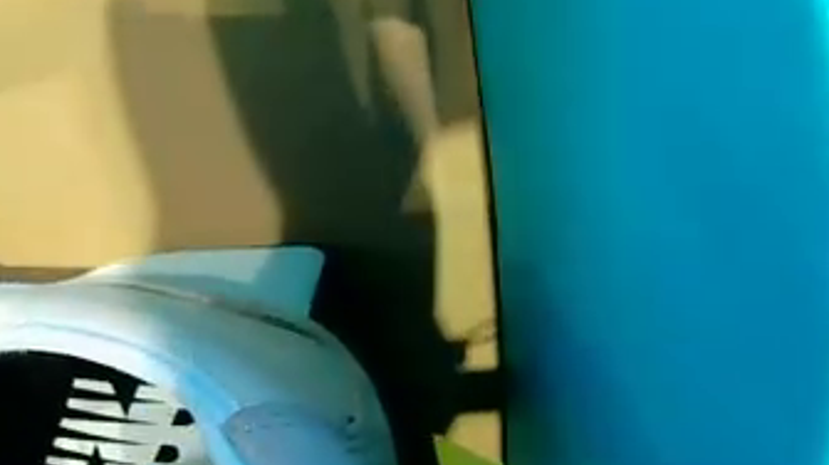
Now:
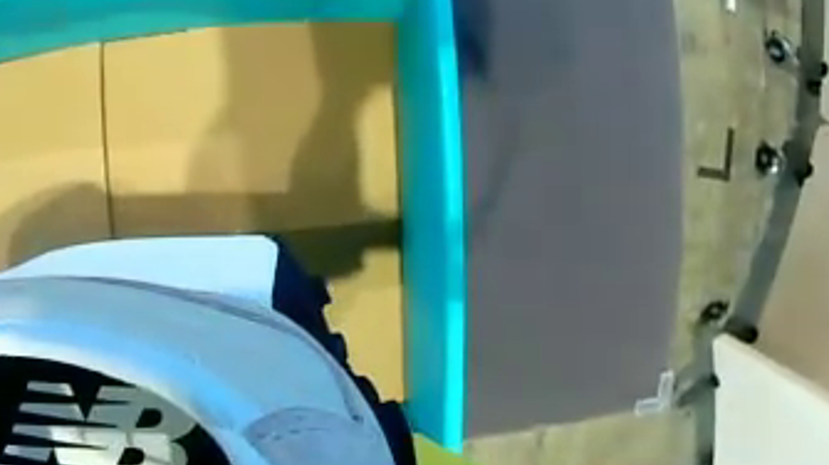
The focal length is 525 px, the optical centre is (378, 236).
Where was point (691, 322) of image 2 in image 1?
hidden
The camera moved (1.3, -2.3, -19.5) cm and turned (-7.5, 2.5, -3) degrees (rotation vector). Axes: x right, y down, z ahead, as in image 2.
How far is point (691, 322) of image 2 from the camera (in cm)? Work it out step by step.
In image 1: hidden, so can't triangulate
Estimated depth ~ 126.7 cm
